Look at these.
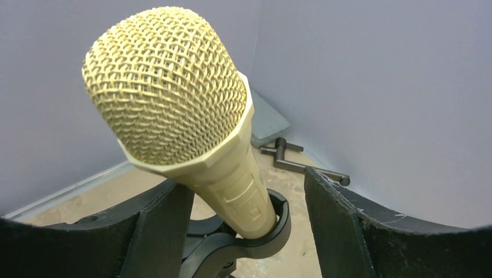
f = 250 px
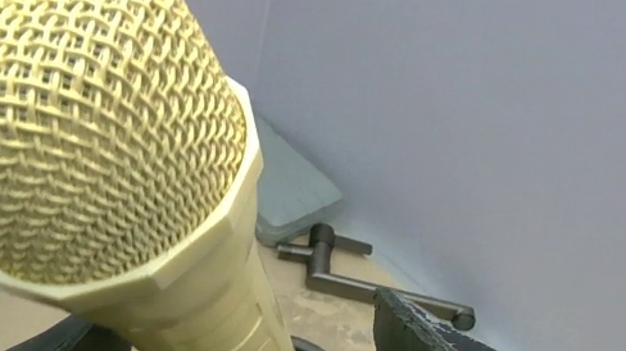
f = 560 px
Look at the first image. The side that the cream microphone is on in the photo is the left.
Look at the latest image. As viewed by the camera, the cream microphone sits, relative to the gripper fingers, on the left.
